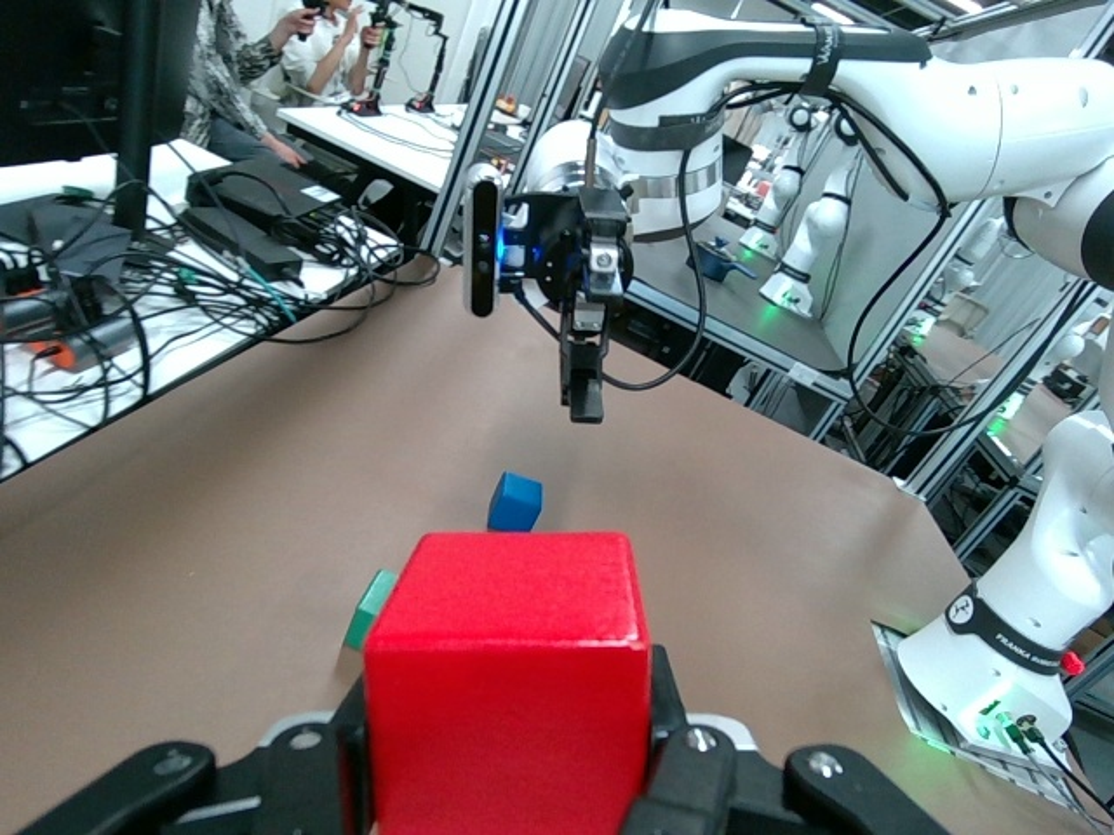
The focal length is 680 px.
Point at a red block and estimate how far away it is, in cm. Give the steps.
Position in the image: (509, 644)
Edge pixels: (366, 684), (648, 684)
Size in the image = 648 − 366 = 282 px
Actual size ≈ 5.0 cm
Depth = focal length × actual size ÷ size in the image = 680 × 5.0 ÷ 282 = 12.1 cm
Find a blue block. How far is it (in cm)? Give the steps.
Position in the image: (516, 500)
Edge pixels: (491, 498), (540, 511)
Size in the image = √((540 − 491)² + (511 − 498)²) = 51 px
Actual size ≈ 5.7 cm
Depth = focal length × actual size ÷ size in the image = 680 × 5.7 ÷ 51 = 76.0 cm
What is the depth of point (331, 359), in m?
0.949
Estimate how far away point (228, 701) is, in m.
0.492
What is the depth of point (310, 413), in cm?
82.4
